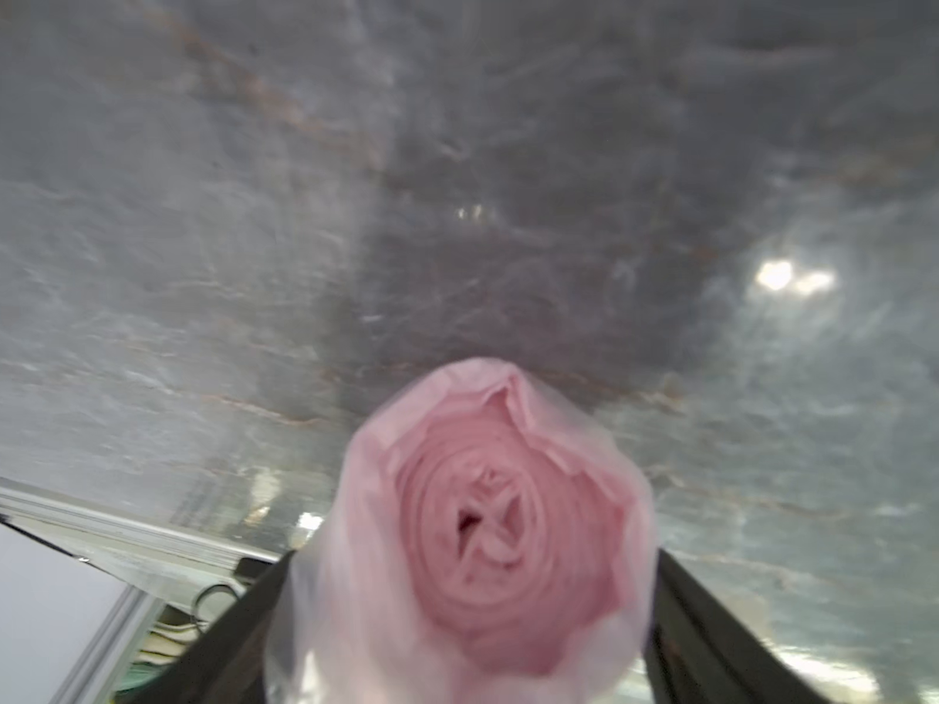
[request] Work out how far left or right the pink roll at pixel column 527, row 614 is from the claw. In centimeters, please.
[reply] 0.9 cm to the right
